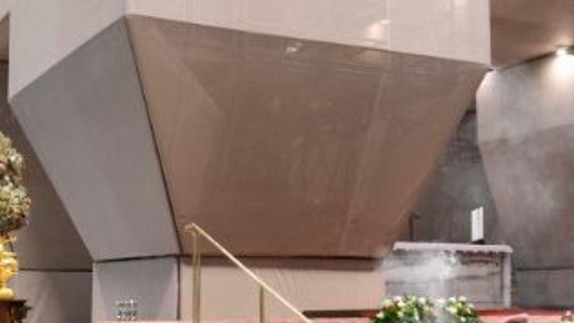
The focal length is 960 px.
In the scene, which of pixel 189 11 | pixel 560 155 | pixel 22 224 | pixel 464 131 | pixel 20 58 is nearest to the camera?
pixel 22 224

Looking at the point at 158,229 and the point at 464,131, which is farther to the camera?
the point at 464,131

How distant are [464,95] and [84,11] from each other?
418cm

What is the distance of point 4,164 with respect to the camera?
5260mm

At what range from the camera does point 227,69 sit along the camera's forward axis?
938cm

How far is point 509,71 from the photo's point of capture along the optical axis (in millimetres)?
15106

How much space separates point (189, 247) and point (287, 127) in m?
1.61

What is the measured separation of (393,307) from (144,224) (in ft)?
9.27

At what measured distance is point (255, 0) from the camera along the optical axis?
941 cm

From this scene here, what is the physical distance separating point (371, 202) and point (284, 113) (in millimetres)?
1622

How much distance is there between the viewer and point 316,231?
10.6 metres

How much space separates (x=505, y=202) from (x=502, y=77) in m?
1.96

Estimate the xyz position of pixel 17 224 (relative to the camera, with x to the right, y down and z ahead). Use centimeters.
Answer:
(-148, 34, 523)

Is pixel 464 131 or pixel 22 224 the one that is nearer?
pixel 22 224

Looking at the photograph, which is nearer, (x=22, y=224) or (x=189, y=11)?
(x=22, y=224)

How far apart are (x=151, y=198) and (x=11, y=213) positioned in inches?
183

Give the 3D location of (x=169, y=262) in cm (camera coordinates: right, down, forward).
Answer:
(-123, 106, 1002)

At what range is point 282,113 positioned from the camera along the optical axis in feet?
32.2

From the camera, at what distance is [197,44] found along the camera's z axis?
9.16 m

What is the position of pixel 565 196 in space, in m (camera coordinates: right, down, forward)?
(4.09, 0.53, 14.24)

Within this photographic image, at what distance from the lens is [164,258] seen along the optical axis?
10.1 meters

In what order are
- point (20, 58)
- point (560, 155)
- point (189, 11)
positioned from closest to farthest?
1. point (189, 11)
2. point (20, 58)
3. point (560, 155)

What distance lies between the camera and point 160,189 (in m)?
9.69
